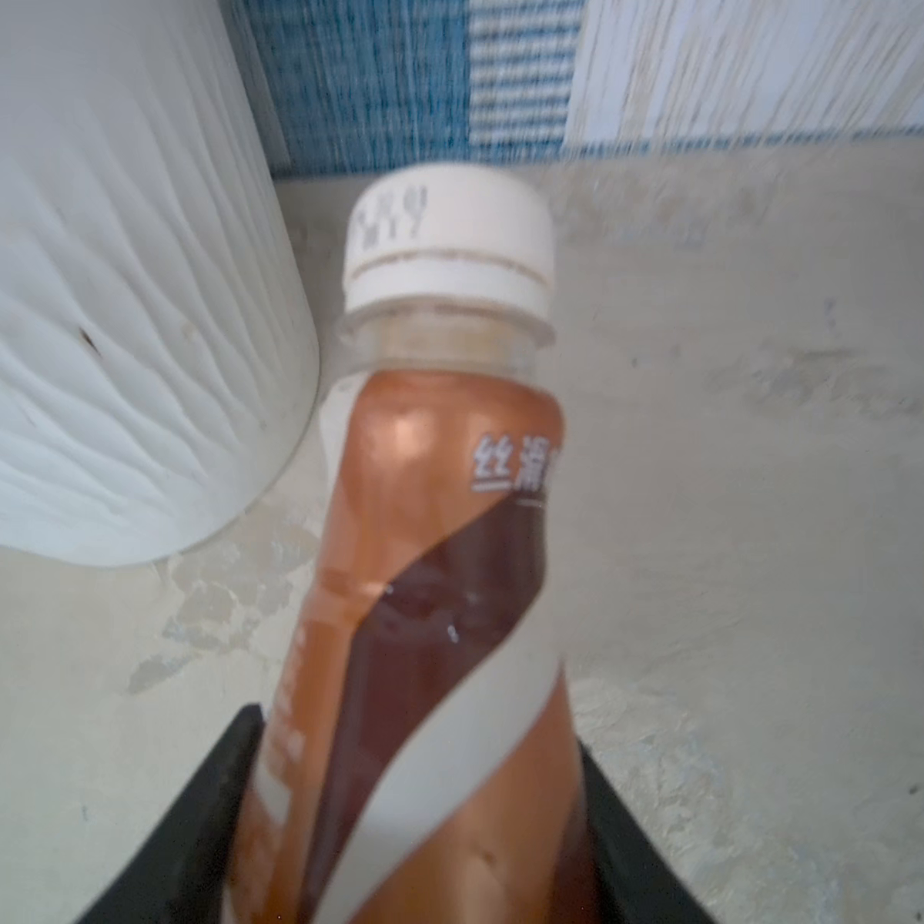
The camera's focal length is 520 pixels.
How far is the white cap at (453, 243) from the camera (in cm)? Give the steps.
Real size: about 2.8 cm
Edge pixels: (347, 233), (553, 254)
Size in the image = sqrt((553 - 347)^2 + (254 - 233)^2) = 207 px
Distance from the camera = focal length * real size / size in the image = 520 * 2.8 / 207 = 7.0 cm
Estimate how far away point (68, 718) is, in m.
0.259
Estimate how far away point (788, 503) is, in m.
0.256
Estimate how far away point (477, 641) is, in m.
0.060
